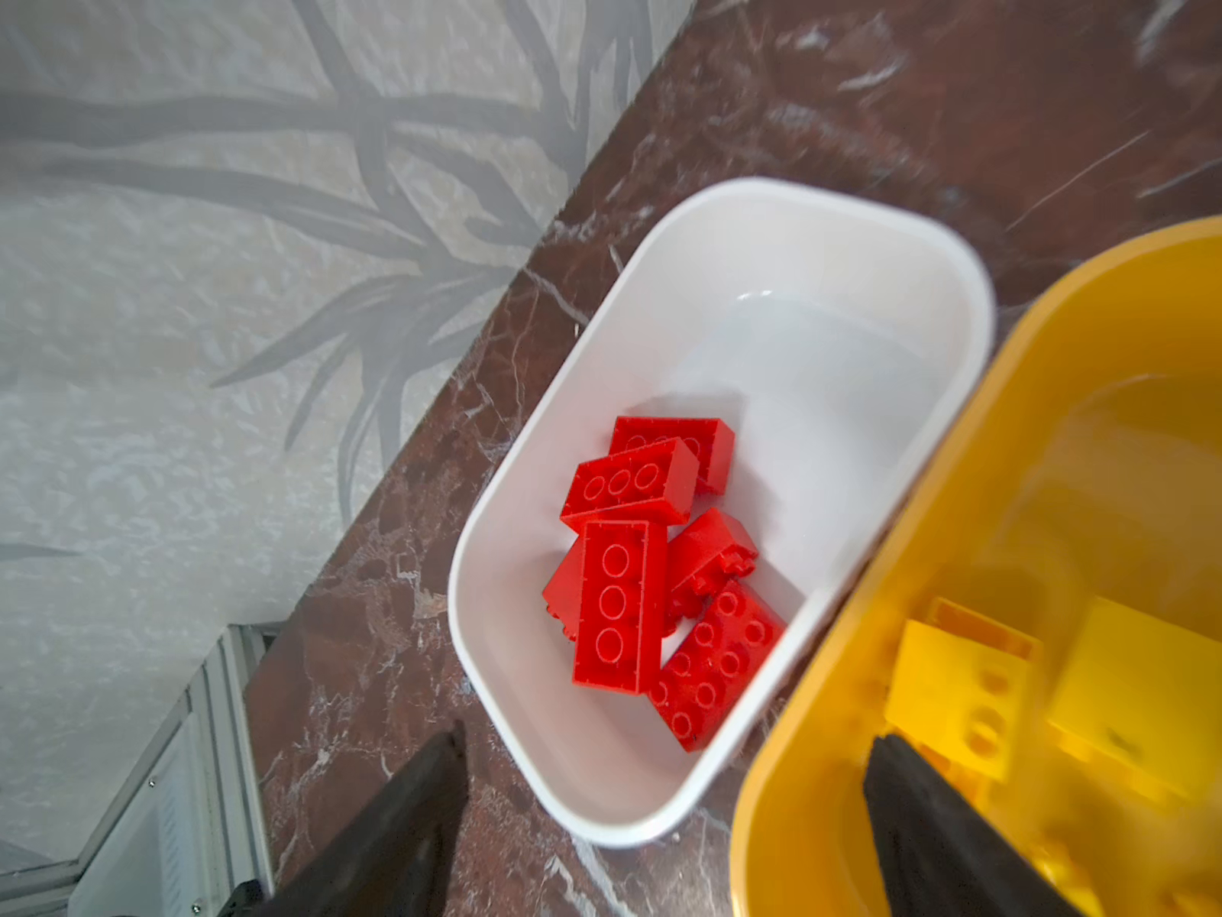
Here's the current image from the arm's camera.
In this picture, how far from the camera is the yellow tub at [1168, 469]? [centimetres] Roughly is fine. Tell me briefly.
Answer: The z-distance from the camera to the yellow tub at [1168, 469] is 18cm.
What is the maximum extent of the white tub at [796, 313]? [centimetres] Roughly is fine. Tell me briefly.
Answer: Taking its longest dimension, the white tub at [796, 313] measures about 25cm.
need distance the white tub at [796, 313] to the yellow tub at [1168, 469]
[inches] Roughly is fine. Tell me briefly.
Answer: The distance from the white tub at [796, 313] to the yellow tub at [1168, 469] is 6in.
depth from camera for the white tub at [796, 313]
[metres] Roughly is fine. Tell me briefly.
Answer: From the lens, the white tub at [796, 313] is about 0.27m away.
